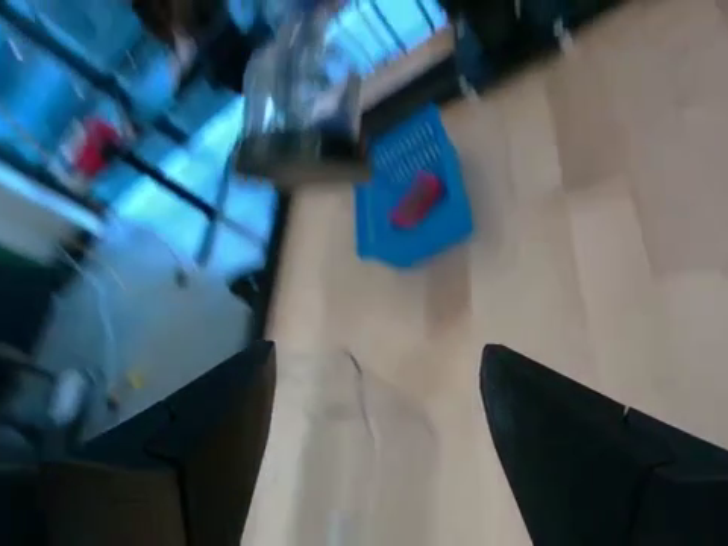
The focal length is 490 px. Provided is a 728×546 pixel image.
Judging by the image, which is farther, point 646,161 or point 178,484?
point 646,161

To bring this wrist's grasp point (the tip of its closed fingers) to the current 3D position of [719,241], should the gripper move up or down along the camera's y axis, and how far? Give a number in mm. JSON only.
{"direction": "up", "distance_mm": 41}

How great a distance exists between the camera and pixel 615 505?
65mm

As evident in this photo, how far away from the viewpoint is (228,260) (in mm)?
2732

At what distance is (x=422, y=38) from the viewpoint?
0.706 m

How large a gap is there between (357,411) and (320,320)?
0.440ft

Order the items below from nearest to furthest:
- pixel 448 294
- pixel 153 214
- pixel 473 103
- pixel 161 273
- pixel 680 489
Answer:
pixel 680 489, pixel 448 294, pixel 473 103, pixel 161 273, pixel 153 214

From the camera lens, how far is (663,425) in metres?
0.071

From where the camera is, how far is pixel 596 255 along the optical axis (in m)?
0.388

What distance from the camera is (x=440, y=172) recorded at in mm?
552

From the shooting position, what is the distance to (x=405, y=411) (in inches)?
17.09

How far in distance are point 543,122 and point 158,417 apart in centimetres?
49.7

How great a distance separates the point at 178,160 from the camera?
13.777ft

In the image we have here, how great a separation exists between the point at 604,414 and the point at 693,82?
43.4cm

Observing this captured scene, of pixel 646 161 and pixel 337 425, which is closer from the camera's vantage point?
pixel 646 161

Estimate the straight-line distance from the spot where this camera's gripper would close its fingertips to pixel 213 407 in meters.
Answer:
0.046

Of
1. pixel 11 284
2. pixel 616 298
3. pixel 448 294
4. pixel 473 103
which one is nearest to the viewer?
pixel 616 298

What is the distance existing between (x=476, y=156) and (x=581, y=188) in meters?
0.131

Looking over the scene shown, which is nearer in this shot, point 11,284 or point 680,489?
point 680,489

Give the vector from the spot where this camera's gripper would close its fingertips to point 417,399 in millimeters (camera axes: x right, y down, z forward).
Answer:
(44, 90, 322)

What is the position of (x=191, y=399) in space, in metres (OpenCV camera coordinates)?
(-0.026, 0.019, 0.073)

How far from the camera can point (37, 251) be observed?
4703 millimetres

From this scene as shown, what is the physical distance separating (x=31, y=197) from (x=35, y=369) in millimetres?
2212

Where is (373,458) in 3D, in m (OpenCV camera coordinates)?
(0.008, 0.164, 0.431)

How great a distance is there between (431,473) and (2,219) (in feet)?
17.729

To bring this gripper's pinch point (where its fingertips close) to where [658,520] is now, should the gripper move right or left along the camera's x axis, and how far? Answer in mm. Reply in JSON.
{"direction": "right", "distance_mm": 31}

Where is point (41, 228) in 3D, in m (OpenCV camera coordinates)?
(-3.237, -0.450, 4.689)
